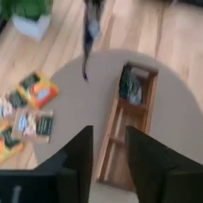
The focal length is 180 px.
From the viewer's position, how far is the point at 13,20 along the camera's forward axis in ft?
1.27

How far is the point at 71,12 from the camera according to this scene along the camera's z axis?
1.626ft

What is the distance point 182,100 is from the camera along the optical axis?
0.44 meters

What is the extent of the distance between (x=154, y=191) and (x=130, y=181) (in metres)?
0.30

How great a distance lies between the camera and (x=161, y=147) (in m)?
0.08

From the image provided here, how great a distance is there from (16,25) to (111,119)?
0.30 metres

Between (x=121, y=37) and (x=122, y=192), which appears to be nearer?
(x=122, y=192)

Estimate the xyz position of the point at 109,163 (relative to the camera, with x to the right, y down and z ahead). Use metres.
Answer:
(0.016, 0.123, 0.360)

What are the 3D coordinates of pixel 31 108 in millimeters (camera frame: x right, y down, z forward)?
(-147, 15, 378)

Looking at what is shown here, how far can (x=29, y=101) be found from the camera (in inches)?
15.14

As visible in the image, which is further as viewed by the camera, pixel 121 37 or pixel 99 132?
pixel 121 37

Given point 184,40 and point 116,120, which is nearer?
point 116,120

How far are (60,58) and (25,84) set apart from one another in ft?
0.34

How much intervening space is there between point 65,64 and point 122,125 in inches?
7.68

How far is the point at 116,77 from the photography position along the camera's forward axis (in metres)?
0.44

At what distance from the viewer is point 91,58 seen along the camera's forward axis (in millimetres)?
449

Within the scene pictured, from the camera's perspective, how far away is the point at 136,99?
0.38 meters
